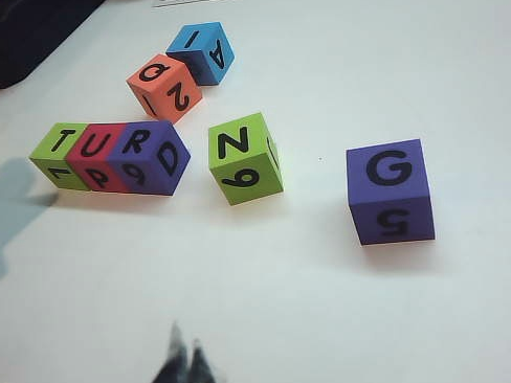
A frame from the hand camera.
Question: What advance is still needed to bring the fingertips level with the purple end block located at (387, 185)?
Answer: About 7.9 inches

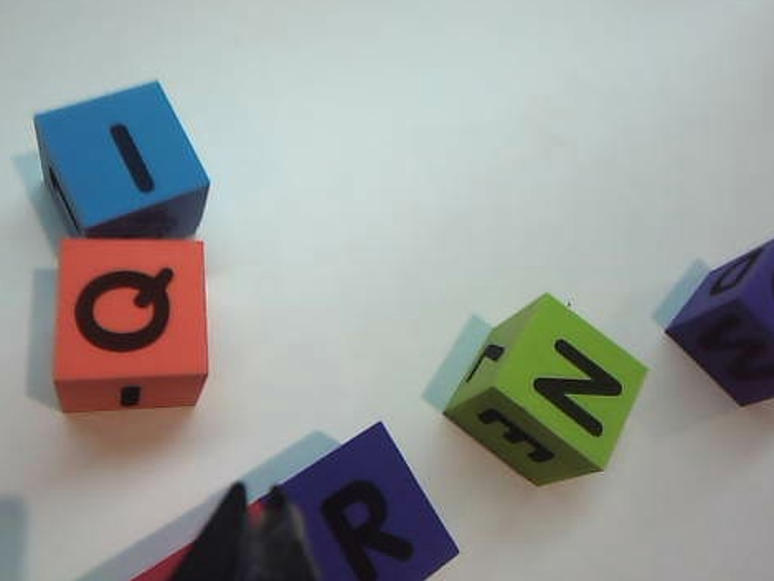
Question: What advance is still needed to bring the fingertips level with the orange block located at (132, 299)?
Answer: About 5.9 inches

